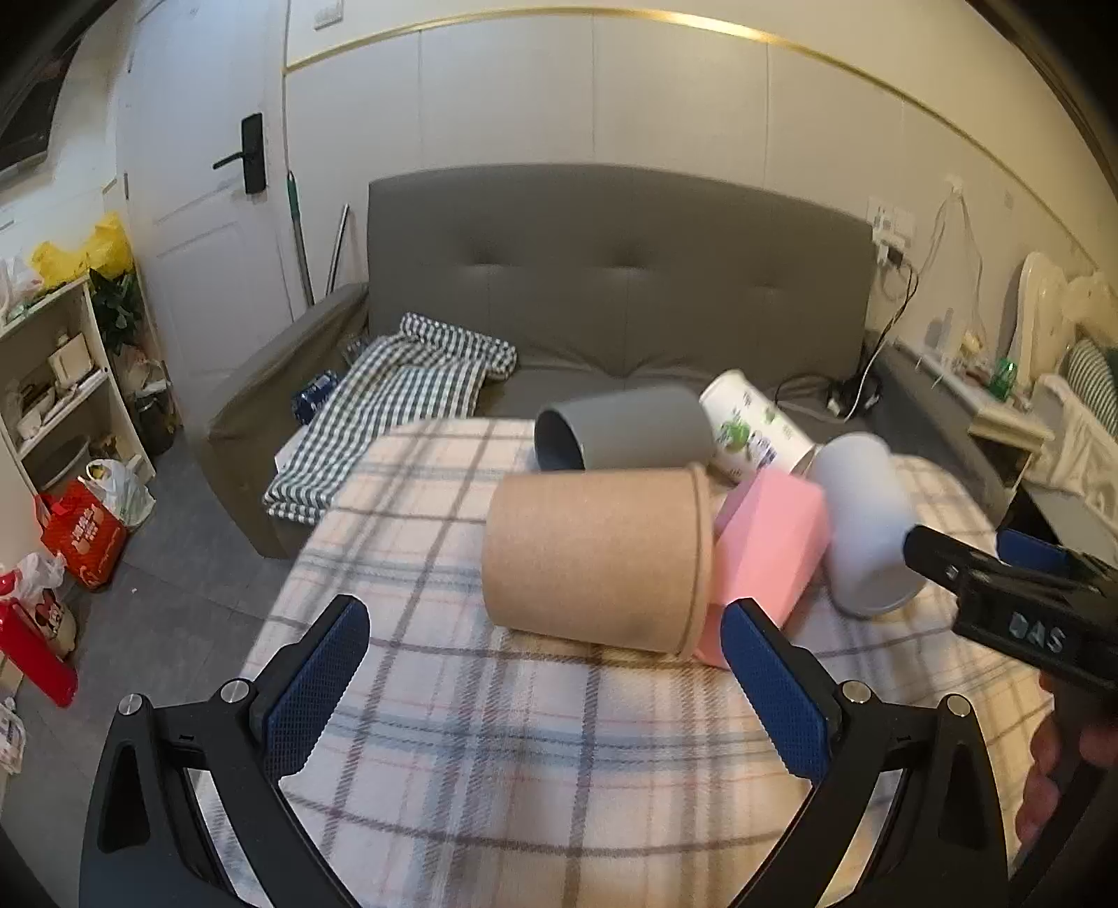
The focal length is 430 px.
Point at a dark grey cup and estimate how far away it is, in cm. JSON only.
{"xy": [654, 427], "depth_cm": 24.4}
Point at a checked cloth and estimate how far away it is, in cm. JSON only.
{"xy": [413, 367], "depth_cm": 76.5}
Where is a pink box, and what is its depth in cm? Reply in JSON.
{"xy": [774, 528], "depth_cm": 18.5}
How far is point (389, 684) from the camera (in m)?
0.178
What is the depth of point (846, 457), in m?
0.225
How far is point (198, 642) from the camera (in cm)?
67.1
